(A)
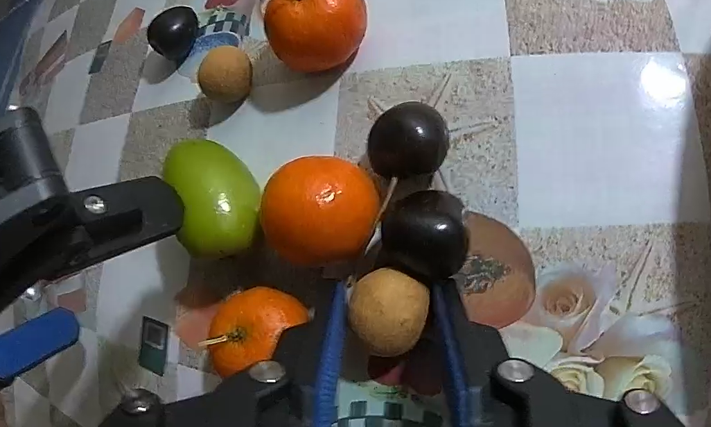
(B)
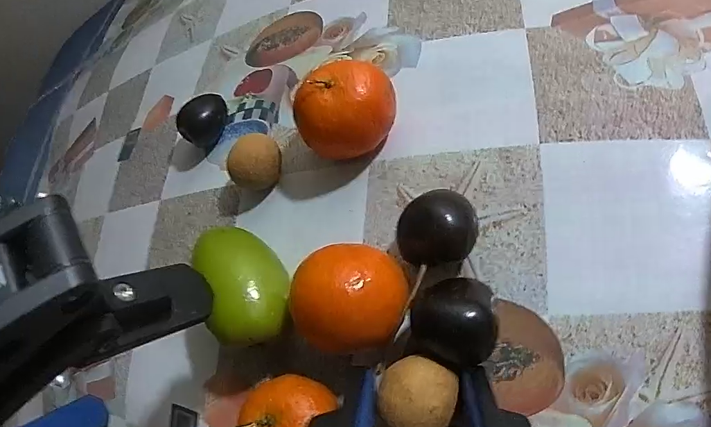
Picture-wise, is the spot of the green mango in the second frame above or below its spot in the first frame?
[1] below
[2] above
1
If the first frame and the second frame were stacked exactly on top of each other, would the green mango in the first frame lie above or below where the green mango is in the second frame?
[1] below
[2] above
2
